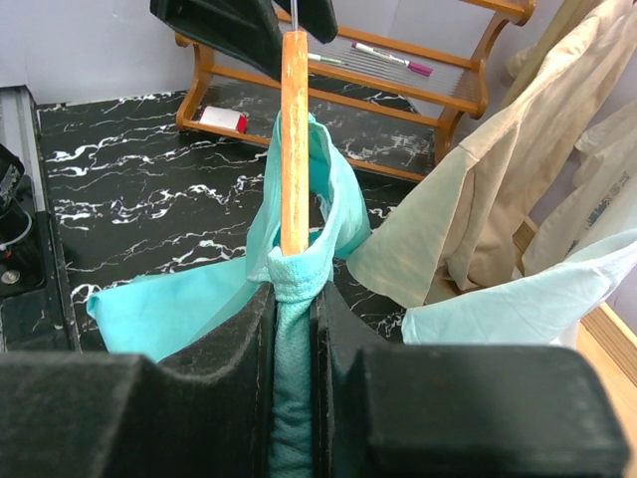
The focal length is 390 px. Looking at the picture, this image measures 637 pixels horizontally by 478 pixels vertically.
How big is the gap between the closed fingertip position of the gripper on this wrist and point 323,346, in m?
0.063

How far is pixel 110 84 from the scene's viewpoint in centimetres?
71.6

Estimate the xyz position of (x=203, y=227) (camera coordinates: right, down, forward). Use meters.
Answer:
(-0.175, -0.023, 0.592)

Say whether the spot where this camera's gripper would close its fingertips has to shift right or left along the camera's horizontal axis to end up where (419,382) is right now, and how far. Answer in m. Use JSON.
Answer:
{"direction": "right", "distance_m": 0.016}

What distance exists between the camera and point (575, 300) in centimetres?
23.1

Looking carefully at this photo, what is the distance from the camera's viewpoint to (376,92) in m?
0.856

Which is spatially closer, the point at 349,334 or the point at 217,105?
the point at 349,334

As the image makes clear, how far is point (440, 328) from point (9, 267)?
530mm

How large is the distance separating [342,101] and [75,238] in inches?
21.11

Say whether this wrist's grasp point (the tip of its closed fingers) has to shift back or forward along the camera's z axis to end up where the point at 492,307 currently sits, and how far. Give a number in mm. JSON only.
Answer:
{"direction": "forward", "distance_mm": 133}

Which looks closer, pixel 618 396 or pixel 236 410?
pixel 236 410

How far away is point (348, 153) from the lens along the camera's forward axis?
2.408 ft

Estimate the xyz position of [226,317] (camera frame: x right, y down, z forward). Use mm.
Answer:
(-115, 93, 487)

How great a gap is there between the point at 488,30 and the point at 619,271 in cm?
56.6

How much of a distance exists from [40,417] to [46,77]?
849 mm

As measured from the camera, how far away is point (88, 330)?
0.481 meters

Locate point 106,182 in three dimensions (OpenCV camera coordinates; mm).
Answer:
(-331, -93, 606)

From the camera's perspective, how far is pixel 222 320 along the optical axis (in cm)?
48.3

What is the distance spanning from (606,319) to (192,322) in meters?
0.594

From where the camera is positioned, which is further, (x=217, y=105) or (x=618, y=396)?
(x=217, y=105)

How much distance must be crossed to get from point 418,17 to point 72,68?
2.168ft

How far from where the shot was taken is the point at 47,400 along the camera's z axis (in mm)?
31

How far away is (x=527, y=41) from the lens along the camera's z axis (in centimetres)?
60.4

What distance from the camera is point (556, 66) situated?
0.270 m

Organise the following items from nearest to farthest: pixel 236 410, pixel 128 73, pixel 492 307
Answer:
pixel 236 410
pixel 492 307
pixel 128 73

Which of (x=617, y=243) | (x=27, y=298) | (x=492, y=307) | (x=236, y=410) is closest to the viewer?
(x=236, y=410)

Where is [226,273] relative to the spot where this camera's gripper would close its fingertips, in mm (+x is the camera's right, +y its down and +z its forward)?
(-113, 23, 363)
